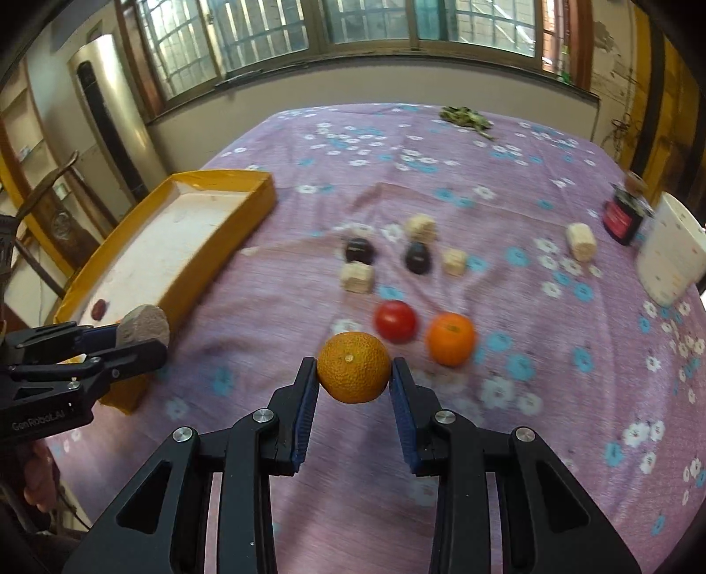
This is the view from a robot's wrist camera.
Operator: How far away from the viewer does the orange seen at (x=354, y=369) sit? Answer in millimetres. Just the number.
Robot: 101
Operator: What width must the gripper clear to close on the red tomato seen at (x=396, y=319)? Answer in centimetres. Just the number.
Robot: 2.9
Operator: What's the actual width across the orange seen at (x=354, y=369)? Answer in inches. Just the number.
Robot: 1.2
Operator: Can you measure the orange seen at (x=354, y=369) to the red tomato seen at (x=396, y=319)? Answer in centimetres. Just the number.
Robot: 8.2
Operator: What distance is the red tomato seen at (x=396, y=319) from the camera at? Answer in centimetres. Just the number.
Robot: 17.7
